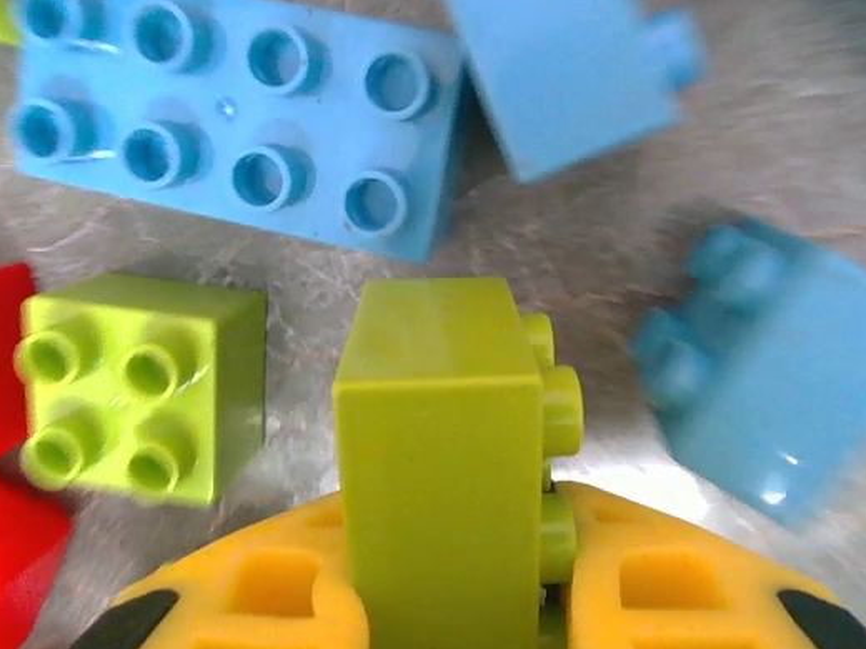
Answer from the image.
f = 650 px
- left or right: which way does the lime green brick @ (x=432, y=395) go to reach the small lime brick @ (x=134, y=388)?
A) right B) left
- B)
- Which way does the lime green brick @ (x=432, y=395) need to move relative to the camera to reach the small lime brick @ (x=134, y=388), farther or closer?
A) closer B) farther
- B)
